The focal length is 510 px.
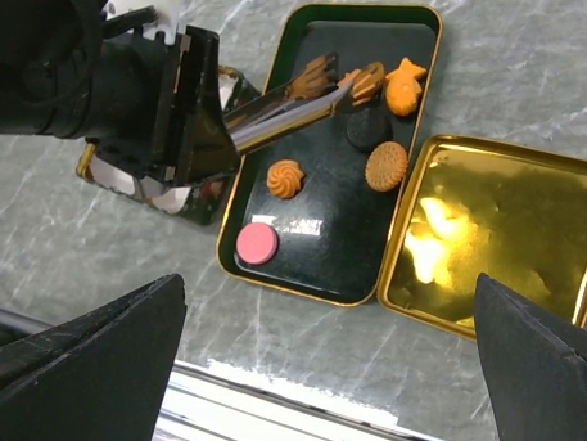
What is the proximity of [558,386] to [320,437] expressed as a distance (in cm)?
42.0

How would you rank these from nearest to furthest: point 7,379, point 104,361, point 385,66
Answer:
point 7,379
point 104,361
point 385,66

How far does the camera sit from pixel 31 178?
2.381 feet

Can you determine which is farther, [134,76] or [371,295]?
[371,295]

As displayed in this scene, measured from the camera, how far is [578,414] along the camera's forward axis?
0.08 metres

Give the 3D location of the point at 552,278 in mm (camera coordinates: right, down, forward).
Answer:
(221, 49, 409)

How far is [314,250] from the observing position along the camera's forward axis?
20.14 inches

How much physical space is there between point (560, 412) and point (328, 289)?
1.356 ft

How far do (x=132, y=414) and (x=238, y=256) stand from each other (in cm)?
42.8

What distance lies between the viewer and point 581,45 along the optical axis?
44.8cm

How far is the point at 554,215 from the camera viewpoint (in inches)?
16.57

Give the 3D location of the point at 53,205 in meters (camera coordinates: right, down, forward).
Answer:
(-0.314, -0.020, 0.694)

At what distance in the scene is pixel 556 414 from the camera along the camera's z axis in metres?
0.09

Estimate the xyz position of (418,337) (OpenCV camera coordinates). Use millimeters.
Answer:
(114, 107, 450)

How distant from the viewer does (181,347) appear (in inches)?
21.90

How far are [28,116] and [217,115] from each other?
0.408 feet

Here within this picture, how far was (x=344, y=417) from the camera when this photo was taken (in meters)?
0.46

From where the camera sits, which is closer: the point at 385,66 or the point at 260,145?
the point at 260,145

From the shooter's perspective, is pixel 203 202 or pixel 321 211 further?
pixel 203 202

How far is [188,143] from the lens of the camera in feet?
1.08

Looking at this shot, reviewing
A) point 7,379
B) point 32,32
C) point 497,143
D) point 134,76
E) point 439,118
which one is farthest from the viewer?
point 439,118

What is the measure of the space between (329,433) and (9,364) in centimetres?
42.4
